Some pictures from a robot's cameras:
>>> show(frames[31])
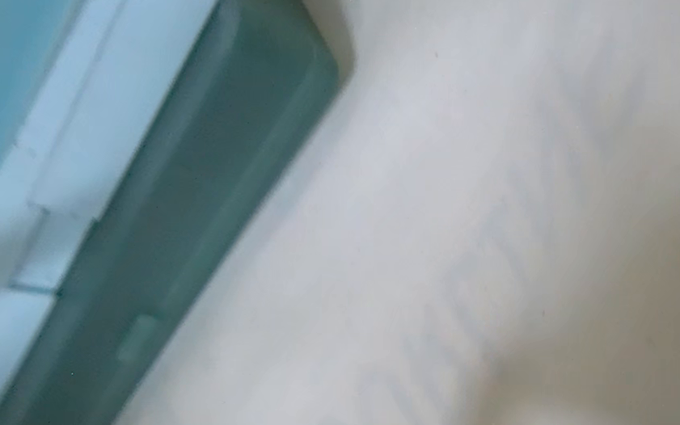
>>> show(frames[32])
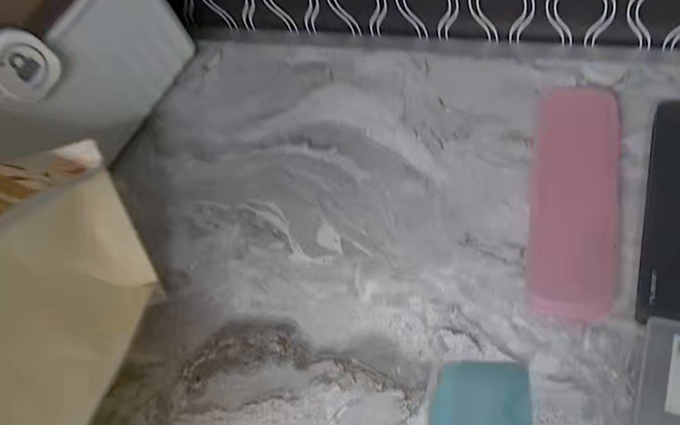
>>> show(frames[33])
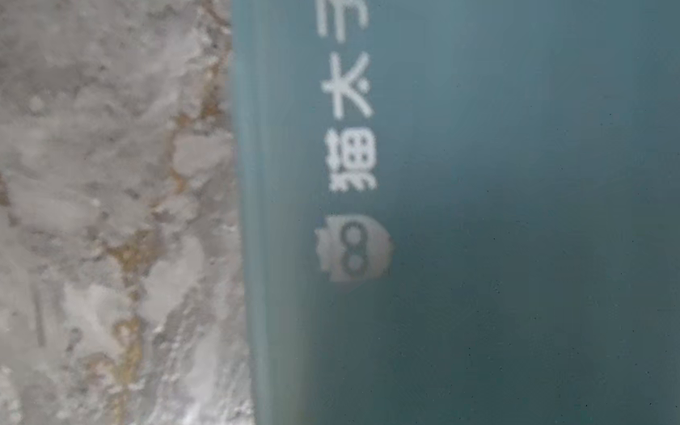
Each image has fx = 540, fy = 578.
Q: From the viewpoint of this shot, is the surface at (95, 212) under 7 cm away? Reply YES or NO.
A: NO
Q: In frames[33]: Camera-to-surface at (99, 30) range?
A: Roughly 11.2 cm
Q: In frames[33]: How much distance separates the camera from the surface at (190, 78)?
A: Roughly 10.8 cm
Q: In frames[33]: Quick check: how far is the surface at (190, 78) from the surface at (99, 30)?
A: Roughly 1.7 cm
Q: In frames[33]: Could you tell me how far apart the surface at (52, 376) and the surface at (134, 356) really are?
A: Roughly 1.7 cm
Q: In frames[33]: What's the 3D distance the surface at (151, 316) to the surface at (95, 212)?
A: Roughly 2.0 cm
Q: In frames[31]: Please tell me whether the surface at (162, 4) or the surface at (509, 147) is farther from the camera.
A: The surface at (162, 4)
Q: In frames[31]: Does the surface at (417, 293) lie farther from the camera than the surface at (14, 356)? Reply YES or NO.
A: NO
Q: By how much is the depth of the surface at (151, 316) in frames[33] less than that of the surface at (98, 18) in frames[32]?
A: 55.9 cm
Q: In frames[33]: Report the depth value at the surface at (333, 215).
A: Roughly 8.7 cm
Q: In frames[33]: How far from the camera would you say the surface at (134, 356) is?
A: Roughly 11.4 cm
